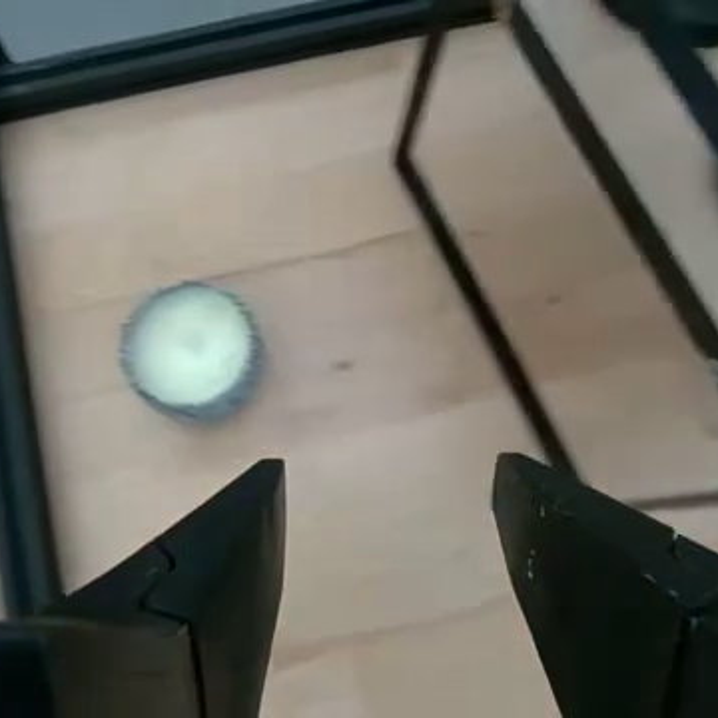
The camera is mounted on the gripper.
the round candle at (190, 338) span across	0.06 meters.
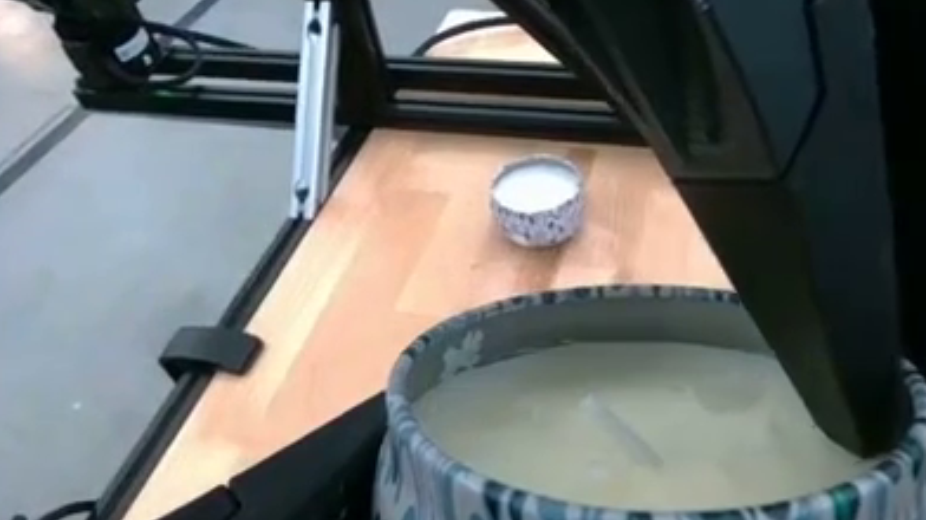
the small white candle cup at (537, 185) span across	0.06 meters.
